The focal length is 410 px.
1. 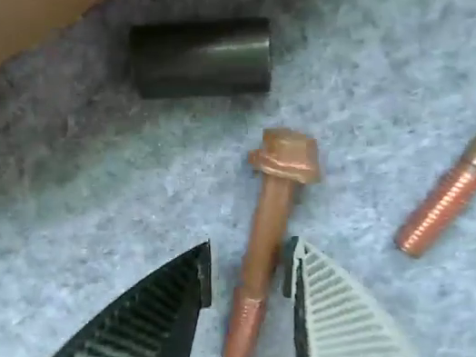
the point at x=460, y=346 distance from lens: 5.1 in
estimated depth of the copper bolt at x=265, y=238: 4.3 in
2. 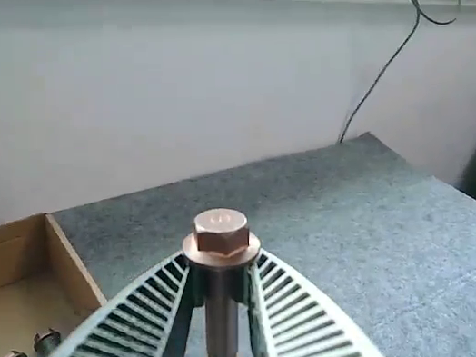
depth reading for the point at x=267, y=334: 3.4 in
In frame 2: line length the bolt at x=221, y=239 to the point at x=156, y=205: 15.3 in
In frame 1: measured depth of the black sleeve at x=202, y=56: 3.5 in
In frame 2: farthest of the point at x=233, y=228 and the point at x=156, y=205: The point at x=156, y=205
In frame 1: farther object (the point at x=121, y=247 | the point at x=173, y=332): The point at x=121, y=247
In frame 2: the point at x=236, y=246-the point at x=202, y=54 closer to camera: The point at x=236, y=246
